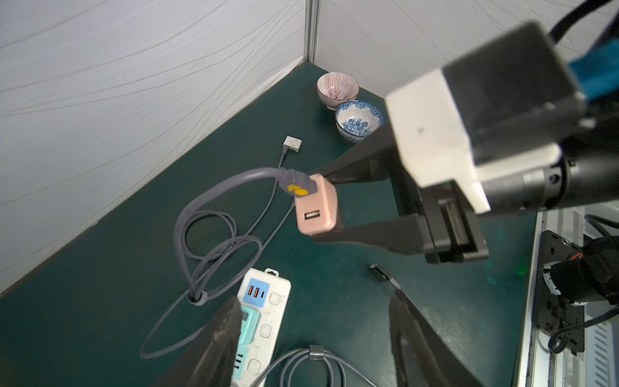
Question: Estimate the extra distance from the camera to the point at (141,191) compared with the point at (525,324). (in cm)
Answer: About 9 cm further away.

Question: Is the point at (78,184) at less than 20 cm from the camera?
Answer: No.

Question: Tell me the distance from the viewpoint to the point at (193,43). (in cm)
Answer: It's about 43 cm away.

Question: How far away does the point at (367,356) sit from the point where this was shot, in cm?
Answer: Its depth is about 34 cm.

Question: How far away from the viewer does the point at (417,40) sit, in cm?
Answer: Its depth is about 55 cm.

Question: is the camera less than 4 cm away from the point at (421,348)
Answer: No.

